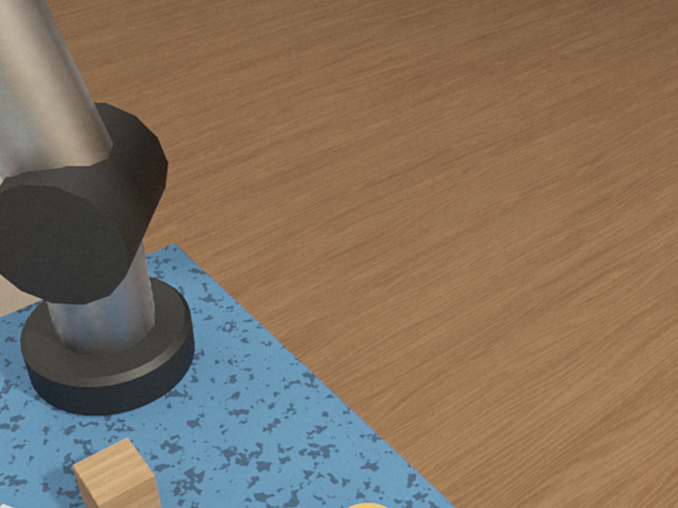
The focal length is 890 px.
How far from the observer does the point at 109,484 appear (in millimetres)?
497

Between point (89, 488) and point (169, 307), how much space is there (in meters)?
0.152

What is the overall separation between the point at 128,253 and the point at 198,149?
1.770 m

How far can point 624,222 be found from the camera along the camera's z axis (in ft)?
6.534

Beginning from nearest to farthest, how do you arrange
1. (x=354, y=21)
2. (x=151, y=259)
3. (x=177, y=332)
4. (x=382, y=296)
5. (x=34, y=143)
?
(x=34, y=143), (x=177, y=332), (x=151, y=259), (x=382, y=296), (x=354, y=21)

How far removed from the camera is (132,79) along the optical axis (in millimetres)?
2544

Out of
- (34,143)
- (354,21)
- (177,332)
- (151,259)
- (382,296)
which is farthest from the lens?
(354,21)

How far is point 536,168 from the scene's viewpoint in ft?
7.110

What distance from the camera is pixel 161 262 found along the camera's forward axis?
710mm

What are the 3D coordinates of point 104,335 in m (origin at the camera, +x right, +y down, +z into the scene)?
(-0.149, 0.052, 0.568)

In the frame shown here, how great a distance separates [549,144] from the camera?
7.408 feet

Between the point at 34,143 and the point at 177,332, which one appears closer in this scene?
the point at 34,143

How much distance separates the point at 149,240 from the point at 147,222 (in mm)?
1427

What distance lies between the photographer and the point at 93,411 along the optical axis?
574mm

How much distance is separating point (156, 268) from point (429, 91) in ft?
6.168

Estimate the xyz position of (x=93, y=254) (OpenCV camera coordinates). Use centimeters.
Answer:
(-13.9, 0.0, 50.6)

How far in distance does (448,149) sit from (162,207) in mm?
721

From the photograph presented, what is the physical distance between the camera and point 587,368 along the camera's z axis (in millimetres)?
1631

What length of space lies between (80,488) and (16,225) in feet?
0.510

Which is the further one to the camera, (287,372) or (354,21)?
(354,21)

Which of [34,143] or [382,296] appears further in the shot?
[382,296]

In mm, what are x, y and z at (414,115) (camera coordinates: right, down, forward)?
(202, -369, 2377)

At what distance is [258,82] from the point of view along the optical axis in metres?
2.530
